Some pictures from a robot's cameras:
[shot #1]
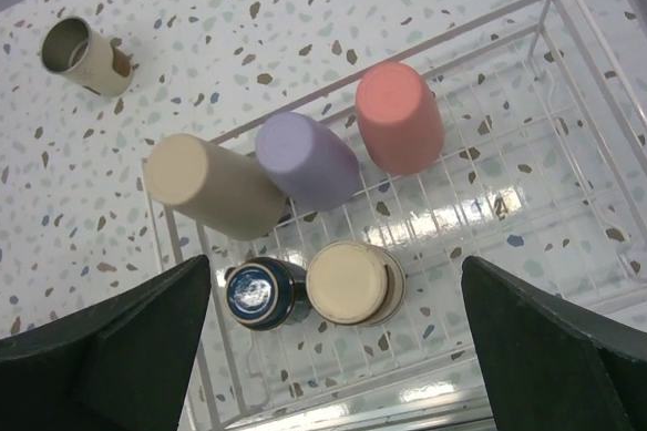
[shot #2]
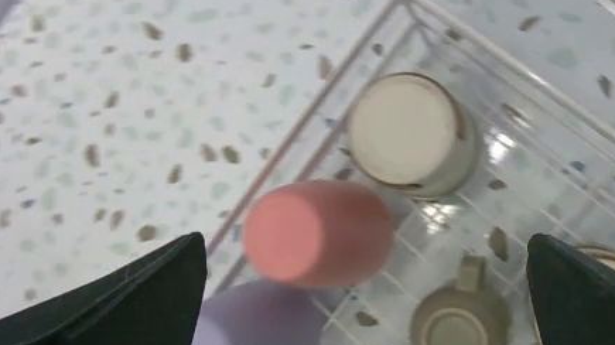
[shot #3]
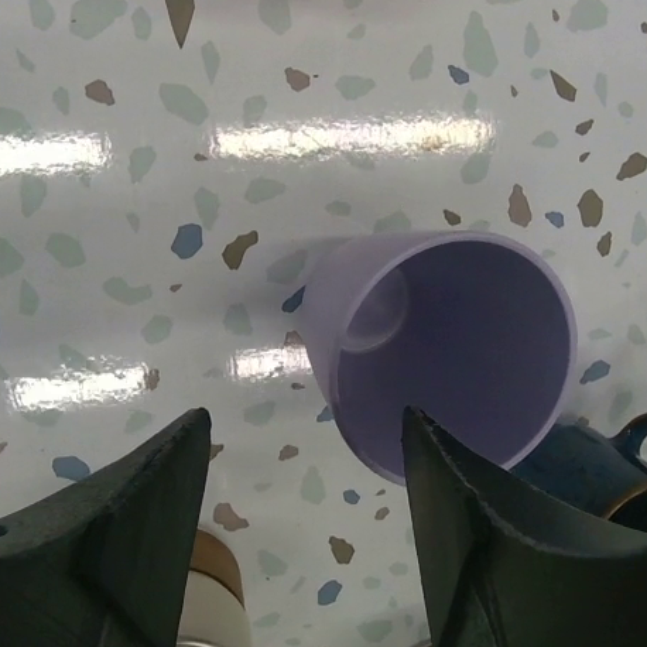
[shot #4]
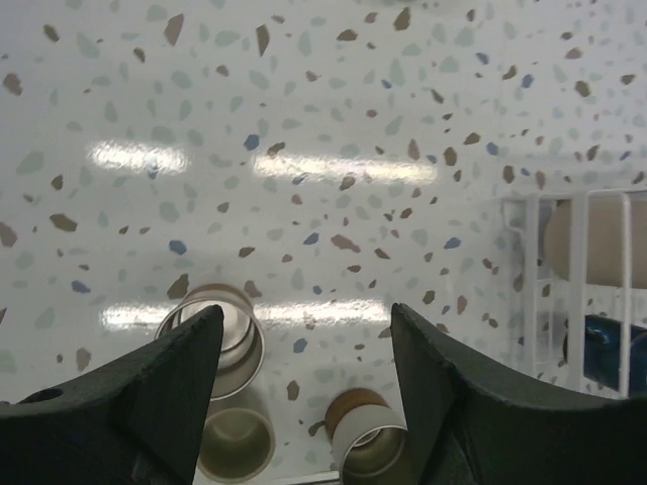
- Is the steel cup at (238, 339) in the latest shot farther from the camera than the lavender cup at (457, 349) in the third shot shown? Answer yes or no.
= Yes.
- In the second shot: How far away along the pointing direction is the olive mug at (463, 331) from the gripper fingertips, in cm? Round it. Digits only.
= 6
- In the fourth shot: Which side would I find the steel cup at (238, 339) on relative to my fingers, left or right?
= left
